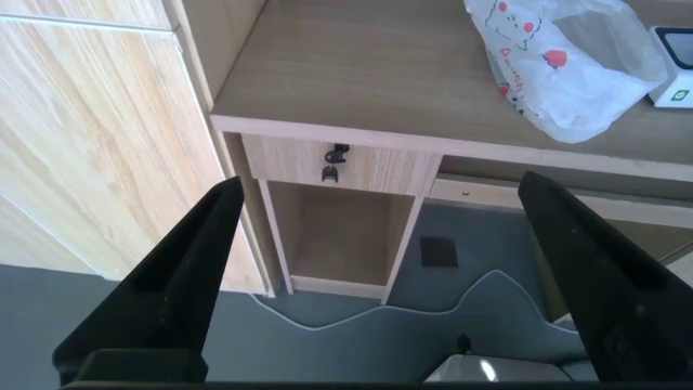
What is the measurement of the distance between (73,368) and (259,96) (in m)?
0.45

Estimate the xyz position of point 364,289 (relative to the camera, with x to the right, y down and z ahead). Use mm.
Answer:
(54, 227, 940)

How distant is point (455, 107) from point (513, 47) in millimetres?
99

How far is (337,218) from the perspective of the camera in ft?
3.33

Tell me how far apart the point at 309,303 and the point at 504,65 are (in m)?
0.76

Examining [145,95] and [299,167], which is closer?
[145,95]

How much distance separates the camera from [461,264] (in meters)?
1.08

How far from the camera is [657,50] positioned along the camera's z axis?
49.8cm

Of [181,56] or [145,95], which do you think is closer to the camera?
[181,56]

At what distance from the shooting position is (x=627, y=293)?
0.08m

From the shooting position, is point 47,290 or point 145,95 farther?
point 47,290

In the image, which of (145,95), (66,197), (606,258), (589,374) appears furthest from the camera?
(589,374)

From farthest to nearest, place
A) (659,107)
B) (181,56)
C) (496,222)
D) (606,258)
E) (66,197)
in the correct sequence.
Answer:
(496,222)
(66,197)
(659,107)
(181,56)
(606,258)

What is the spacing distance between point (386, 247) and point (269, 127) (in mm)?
594

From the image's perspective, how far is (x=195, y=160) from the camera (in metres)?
0.52

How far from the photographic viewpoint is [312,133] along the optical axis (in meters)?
0.46

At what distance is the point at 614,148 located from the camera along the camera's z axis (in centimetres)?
45.3

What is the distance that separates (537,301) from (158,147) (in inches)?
40.76

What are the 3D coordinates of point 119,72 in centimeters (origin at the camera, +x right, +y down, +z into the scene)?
(-25.7, -15.1, 40.9)

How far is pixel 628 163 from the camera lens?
1.470 ft

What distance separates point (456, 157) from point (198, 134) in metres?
0.36

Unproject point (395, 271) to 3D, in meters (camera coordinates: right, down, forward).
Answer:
(0.119, 0.155, 0.818)

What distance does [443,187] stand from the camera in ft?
1.78
